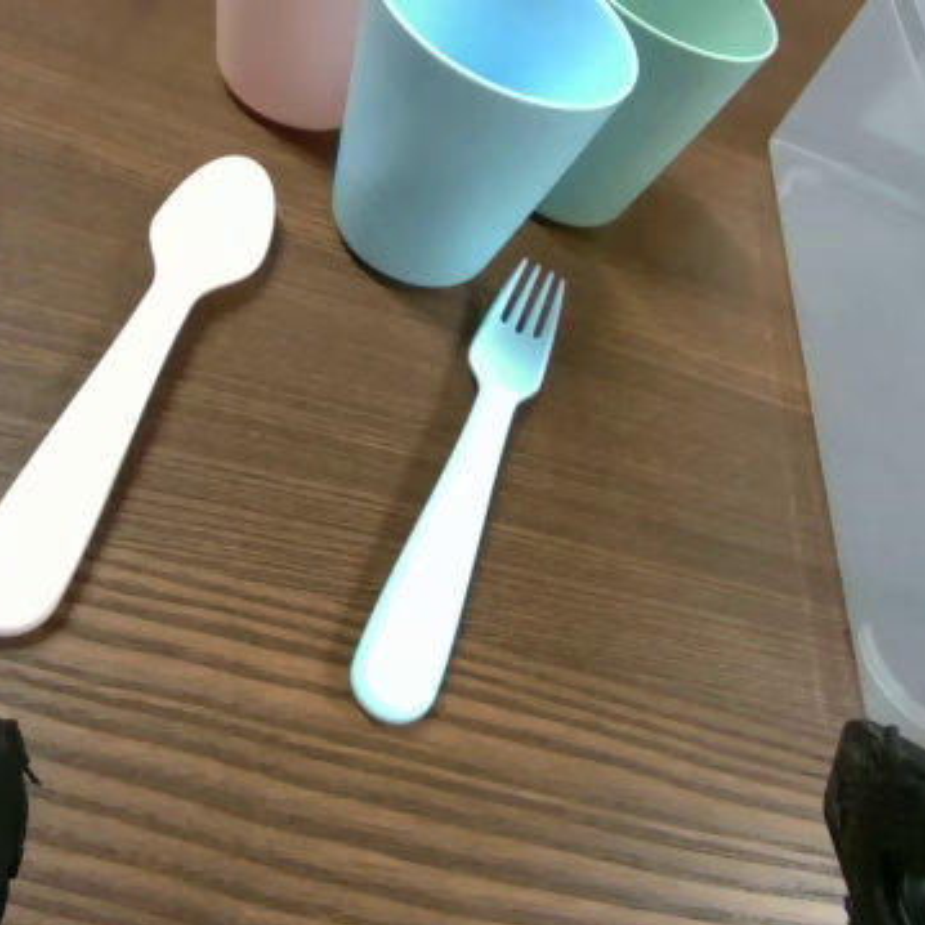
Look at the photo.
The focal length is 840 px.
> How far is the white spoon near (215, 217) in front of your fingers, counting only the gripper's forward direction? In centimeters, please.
18.8
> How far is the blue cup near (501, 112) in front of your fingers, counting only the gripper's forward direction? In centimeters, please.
15.0
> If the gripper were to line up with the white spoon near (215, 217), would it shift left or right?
left
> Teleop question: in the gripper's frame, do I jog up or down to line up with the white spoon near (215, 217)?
up
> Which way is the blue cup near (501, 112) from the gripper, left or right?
right
